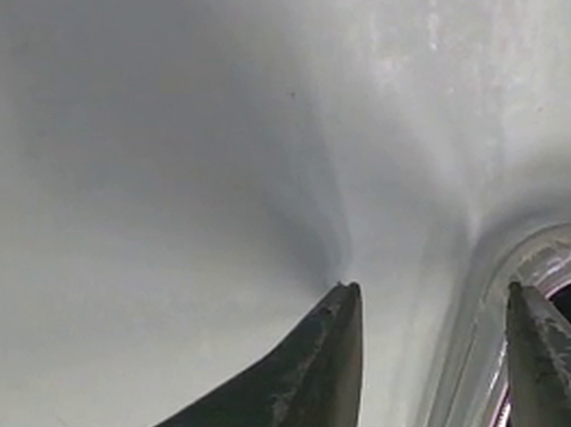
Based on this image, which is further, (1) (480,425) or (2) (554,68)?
(1) (480,425)

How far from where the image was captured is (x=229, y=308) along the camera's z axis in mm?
151

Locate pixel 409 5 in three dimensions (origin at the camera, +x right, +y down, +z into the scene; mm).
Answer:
(19, -33, 129)

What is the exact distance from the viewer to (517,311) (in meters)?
0.13

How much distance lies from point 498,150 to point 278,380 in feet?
0.22

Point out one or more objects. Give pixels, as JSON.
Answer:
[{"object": "clear phone case", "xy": [478, 339]}]

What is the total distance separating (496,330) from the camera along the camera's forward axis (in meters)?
0.16

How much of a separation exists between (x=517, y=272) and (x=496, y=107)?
32 mm

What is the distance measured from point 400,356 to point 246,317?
0.106 ft

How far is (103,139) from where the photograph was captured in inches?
5.19

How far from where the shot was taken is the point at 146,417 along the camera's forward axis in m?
0.16

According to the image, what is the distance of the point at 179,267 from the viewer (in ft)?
0.48

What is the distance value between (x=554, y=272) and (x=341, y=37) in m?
0.06

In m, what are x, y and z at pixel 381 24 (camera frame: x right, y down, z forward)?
(0.015, -0.030, 0.130)

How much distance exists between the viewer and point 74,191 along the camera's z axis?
13.5 cm

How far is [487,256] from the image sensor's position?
156mm

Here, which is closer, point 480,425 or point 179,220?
point 179,220
